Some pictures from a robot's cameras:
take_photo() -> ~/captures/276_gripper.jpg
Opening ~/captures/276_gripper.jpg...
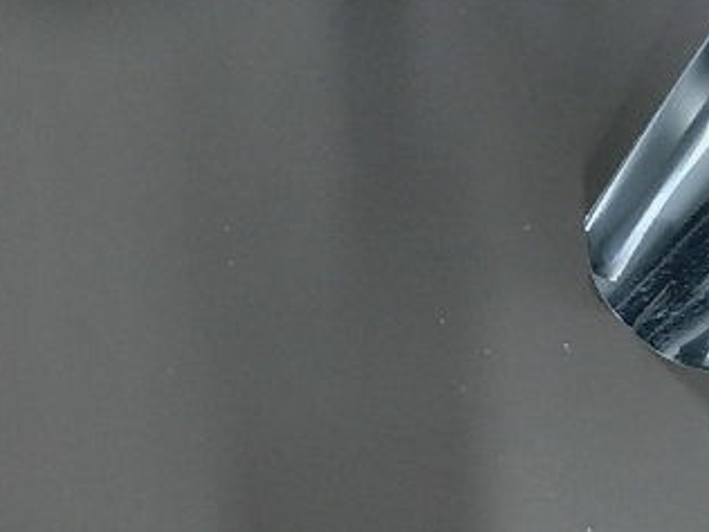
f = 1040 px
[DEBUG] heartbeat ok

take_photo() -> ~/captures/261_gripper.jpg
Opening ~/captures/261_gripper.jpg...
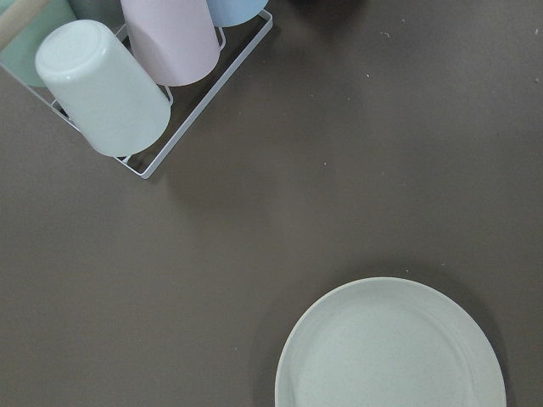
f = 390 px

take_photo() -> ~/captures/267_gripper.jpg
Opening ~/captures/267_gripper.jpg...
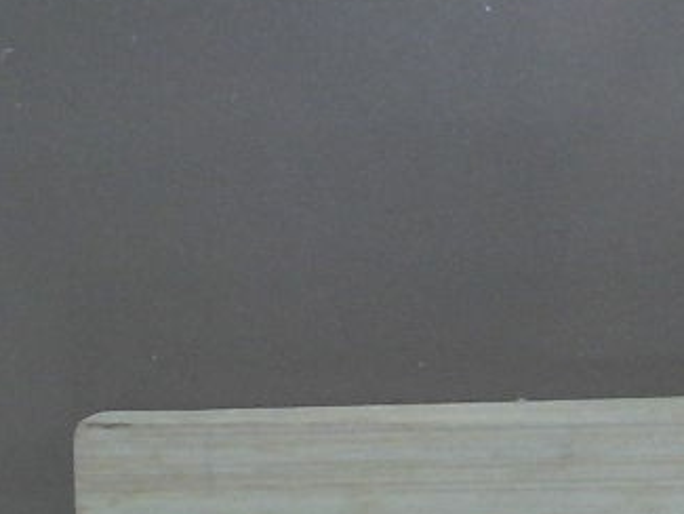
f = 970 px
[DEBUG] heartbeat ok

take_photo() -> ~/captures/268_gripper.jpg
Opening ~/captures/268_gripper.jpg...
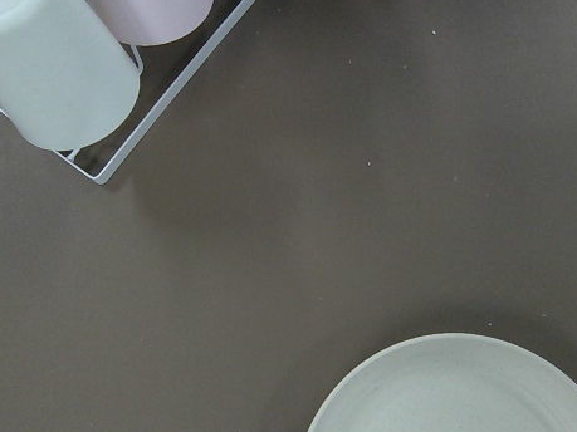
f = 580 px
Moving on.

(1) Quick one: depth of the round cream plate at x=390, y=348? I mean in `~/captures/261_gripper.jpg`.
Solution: 36.9 cm.
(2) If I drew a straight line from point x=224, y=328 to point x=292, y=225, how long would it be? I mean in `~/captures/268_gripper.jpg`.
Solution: 8.3 cm.
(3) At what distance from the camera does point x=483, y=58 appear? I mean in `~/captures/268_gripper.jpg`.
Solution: 42.5 cm.
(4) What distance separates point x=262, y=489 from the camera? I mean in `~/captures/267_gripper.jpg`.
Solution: 22.2 cm.
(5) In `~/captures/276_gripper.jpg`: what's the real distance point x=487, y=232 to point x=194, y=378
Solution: 11.7 cm.
